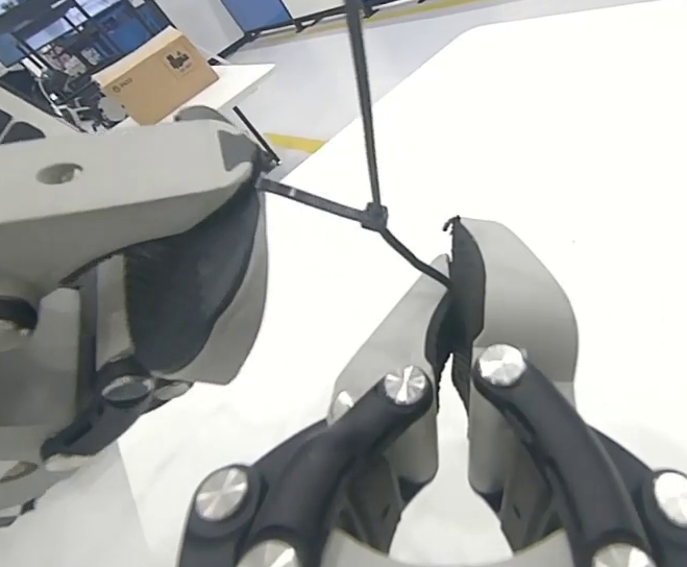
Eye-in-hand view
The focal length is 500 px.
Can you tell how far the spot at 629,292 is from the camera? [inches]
About 8.3 in from the camera.

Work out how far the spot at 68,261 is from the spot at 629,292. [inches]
Approximately 8.8 in.

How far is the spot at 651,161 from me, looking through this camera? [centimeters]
Looks like 25.6 cm.

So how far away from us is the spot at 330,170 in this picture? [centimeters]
It's about 50.8 cm away.

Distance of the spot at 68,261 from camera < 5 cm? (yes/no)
no

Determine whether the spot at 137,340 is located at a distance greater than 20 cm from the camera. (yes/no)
no

